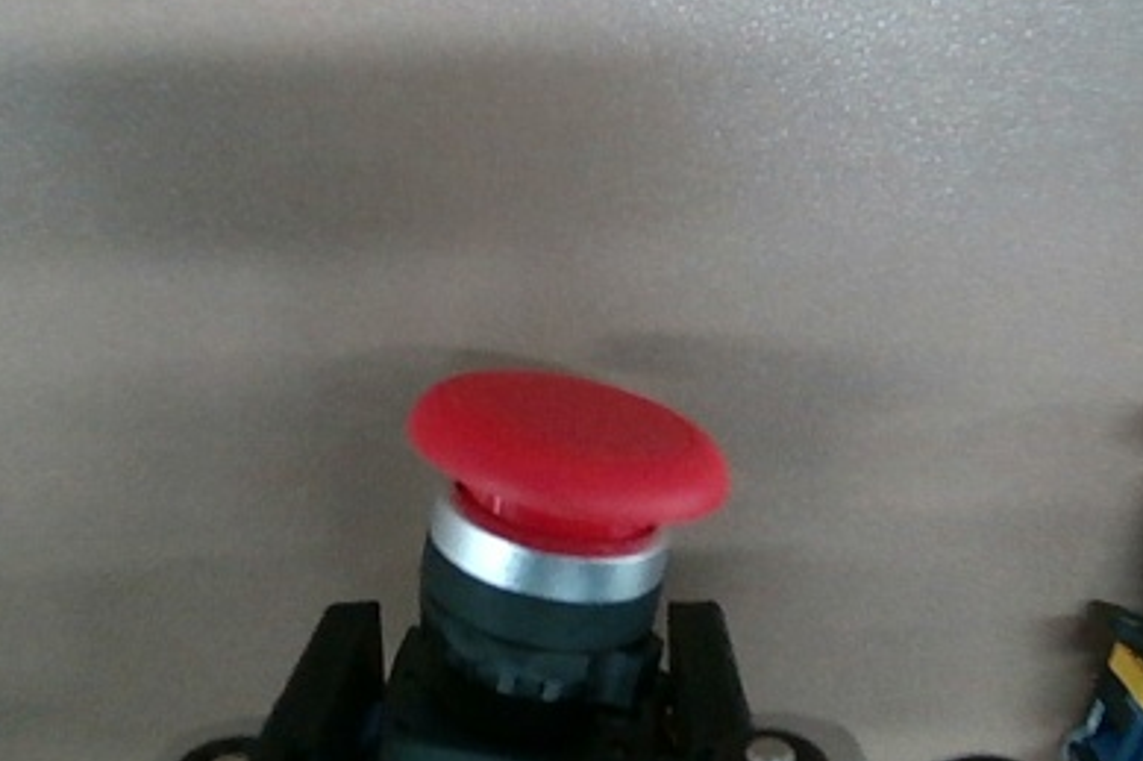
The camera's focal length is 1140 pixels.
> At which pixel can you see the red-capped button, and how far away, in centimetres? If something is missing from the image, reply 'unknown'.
568,451, 12.7 cm
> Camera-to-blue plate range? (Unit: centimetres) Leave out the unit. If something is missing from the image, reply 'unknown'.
unknown
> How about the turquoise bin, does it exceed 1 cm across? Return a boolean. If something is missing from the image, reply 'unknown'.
unknown
